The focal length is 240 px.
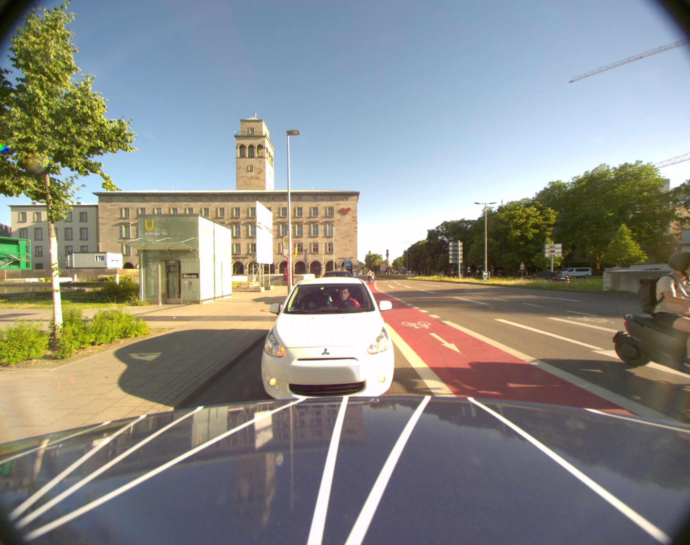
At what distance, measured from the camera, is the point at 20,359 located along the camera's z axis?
396 centimetres

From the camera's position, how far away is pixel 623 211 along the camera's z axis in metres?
52.1

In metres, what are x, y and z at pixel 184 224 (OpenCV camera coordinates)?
(-7.50, -2.32, 11.24)

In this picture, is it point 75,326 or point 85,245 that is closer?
point 75,326

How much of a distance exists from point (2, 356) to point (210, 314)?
5586 mm

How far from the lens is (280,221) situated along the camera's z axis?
55.4 m

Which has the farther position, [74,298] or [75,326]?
[74,298]

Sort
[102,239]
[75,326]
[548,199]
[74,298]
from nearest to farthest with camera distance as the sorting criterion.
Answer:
[75,326], [74,298], [102,239], [548,199]

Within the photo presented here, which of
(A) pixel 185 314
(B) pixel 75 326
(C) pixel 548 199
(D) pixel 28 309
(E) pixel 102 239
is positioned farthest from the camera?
(C) pixel 548 199

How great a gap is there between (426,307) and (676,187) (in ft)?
270

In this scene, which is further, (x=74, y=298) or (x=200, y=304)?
(x=74, y=298)

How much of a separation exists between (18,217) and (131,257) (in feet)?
102

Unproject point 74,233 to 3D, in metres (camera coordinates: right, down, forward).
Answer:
(-65.32, -9.93, 58.19)

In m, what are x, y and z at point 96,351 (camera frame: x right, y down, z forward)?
(-4.97, 1.51, 4.82)

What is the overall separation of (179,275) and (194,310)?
6.78 feet

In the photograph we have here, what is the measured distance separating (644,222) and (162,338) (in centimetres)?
7971

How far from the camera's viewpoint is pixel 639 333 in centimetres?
336

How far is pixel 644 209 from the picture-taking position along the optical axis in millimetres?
51766

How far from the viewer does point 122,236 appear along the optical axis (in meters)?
55.0

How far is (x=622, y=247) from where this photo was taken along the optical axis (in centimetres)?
2663

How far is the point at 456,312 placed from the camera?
934 cm

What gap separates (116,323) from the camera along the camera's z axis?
5.92m

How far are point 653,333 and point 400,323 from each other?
517cm
